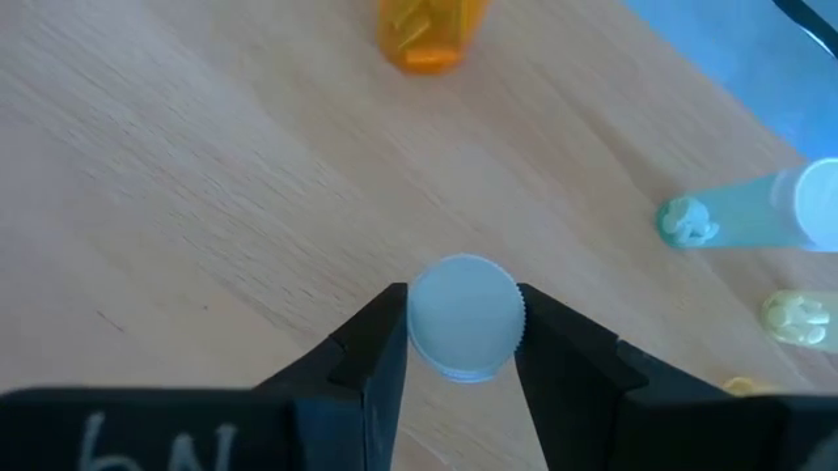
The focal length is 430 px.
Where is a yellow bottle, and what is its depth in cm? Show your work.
Pixel: (426, 26)
Endpoints: (377, 36), (472, 36)
Size in pixels = 472 - 377 = 95 px
True size ≈ 3.6 cm
Depth = focal length × true size / size in pixels = 430 × 3.6 / 95 = 16.3 cm
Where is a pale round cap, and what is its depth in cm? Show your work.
Pixel: (466, 315)
Endpoints: (420, 273), (509, 356)
Size in pixels = √((509 - 420)² + (356 - 273)²) = 122 px
True size ≈ 2.7 cm
Depth = focal length × true size / size in pixels = 430 × 2.7 / 122 = 9.5 cm
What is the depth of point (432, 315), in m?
0.095
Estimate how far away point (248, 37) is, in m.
0.162
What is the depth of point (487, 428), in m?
0.161
